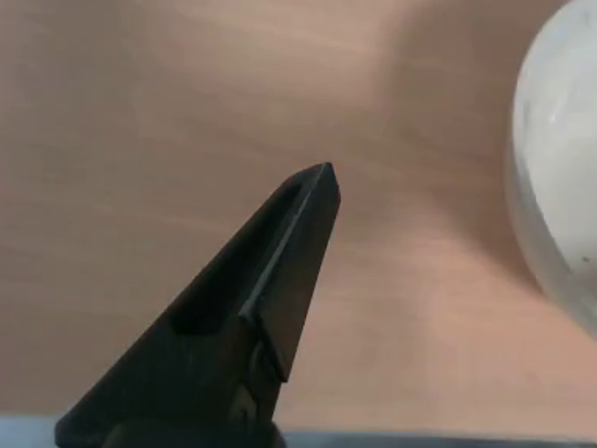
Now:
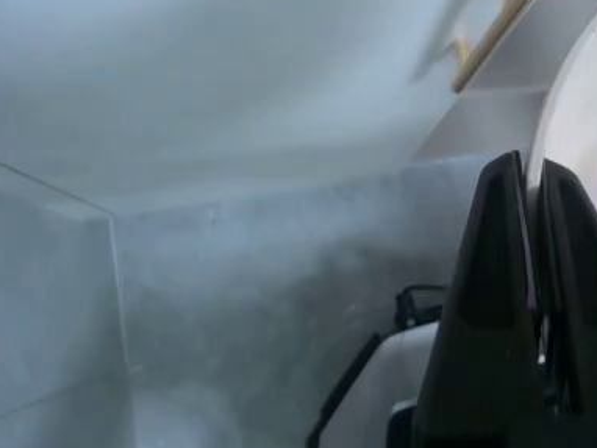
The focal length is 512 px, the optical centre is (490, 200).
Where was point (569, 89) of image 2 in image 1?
moved
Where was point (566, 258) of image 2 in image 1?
on the gripper
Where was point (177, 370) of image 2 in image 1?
out of view
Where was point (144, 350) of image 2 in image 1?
out of view
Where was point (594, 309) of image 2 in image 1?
on the gripper
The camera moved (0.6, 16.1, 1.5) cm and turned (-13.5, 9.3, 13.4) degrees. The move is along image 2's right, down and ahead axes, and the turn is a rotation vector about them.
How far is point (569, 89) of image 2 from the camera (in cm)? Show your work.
Same point in image 1: it moved, so can't triangulate
Depth by eye ≈ 12.1 cm
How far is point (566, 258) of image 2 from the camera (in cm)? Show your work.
Same point in image 1: it moves with the camera, so can't triangulate
Depth by eye ≈ 9.3 cm
